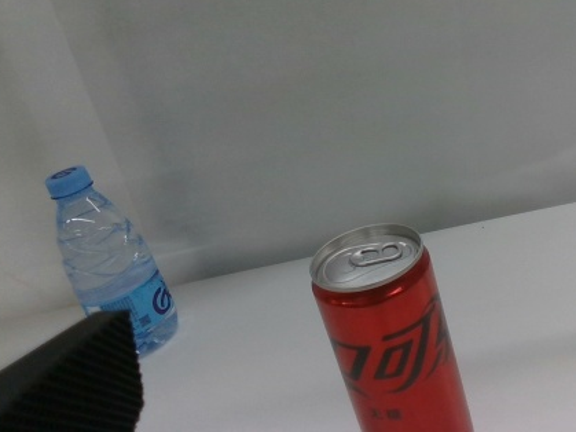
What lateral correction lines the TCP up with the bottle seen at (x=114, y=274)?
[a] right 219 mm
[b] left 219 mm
b
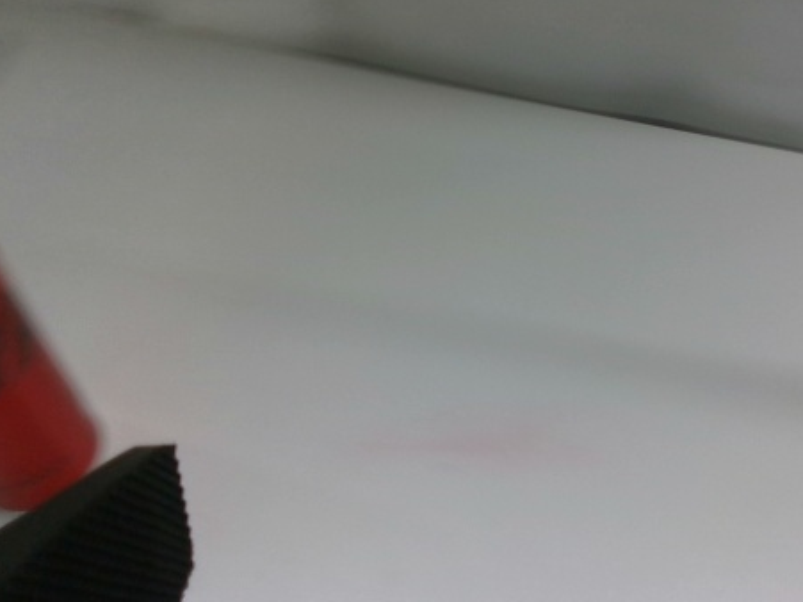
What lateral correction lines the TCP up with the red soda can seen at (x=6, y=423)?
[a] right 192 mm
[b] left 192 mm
b
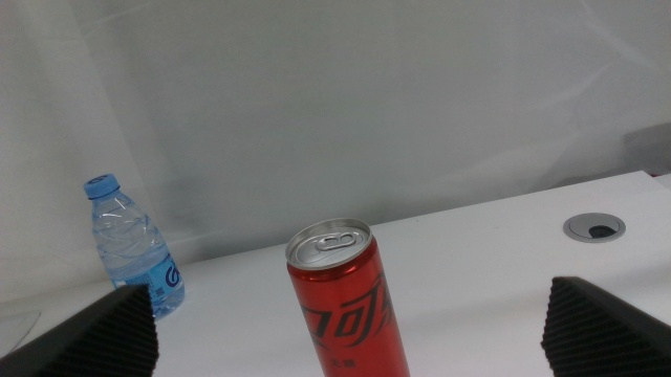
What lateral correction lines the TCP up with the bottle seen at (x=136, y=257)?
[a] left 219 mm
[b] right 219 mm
a
